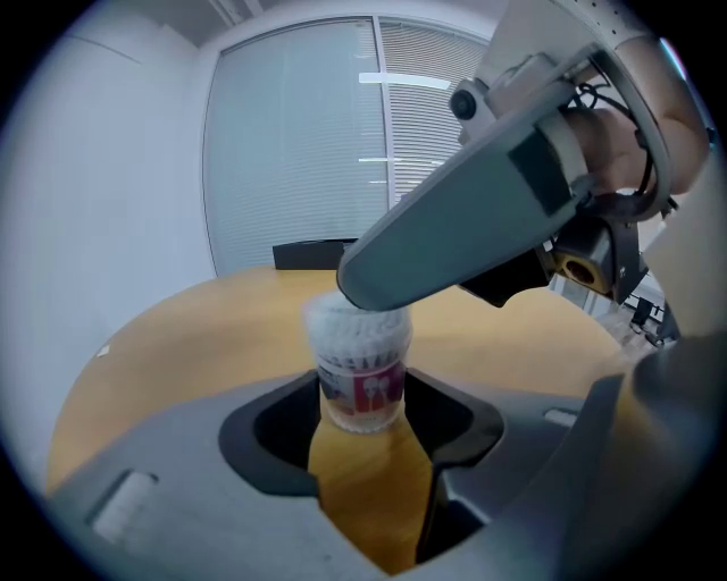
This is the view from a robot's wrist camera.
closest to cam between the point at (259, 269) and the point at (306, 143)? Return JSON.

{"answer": "point at (259, 269)"}

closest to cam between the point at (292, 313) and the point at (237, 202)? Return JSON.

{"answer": "point at (292, 313)"}

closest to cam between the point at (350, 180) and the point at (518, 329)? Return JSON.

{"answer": "point at (518, 329)"}

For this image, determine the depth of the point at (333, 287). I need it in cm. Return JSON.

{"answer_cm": 36.7}

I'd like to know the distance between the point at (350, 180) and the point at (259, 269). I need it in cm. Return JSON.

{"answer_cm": 60.7}

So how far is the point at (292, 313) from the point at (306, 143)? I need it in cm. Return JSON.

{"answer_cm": 92.2}

